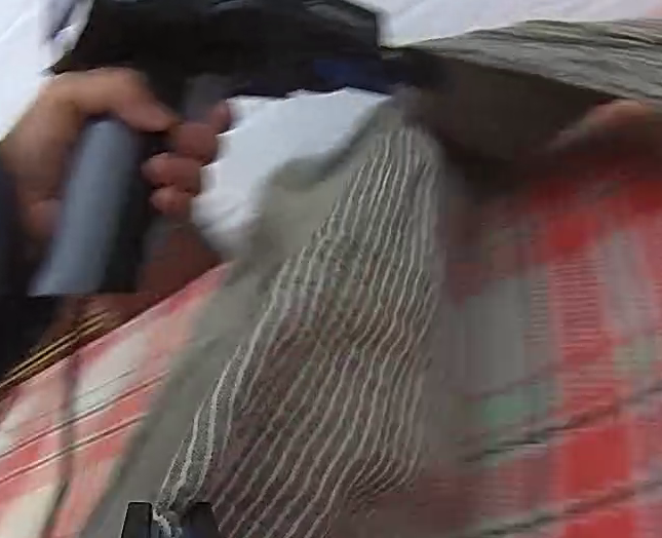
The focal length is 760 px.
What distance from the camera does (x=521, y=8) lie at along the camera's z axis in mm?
581

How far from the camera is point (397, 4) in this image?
603mm

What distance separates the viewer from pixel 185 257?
78.6 centimetres

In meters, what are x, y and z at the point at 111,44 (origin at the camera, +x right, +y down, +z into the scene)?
(-0.075, -0.081, 0.258)

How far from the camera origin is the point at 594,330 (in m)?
0.319

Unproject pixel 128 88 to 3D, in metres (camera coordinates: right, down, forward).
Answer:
(-0.068, -0.064, 0.258)

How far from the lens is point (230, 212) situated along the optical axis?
755 millimetres

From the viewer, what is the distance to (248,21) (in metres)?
0.266

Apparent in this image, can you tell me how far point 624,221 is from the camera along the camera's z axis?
0.361m

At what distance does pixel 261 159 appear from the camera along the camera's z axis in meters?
0.716

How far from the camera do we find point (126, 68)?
263mm
